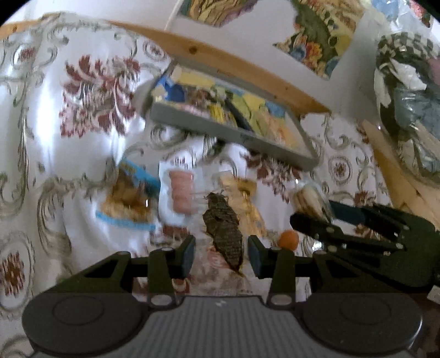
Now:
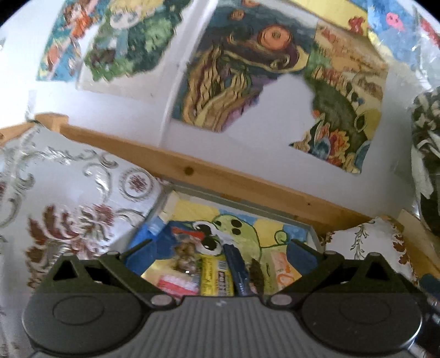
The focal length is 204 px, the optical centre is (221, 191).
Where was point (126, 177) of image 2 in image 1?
[147, 45]
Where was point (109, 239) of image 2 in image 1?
[136, 82]
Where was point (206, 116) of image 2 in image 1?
[209, 14]
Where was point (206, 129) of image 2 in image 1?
[207, 24]
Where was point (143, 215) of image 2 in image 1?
[161, 72]
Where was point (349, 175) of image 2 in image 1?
[320, 78]
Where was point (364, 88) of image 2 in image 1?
[340, 19]
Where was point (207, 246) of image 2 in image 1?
[210, 100]
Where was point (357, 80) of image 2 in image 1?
[334, 12]
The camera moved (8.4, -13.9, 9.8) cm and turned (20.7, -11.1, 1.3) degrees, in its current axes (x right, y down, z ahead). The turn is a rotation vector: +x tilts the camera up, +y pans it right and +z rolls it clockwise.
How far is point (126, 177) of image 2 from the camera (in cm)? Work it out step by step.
Match in image 1: (147, 45)
Lens distortion: too large to triangulate
Estimated depth ≈ 33.7 cm
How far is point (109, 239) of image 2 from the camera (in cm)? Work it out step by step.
Match in image 1: (136, 82)
Lens distortion: too large to triangulate
Estimated depth ≈ 26.7 cm
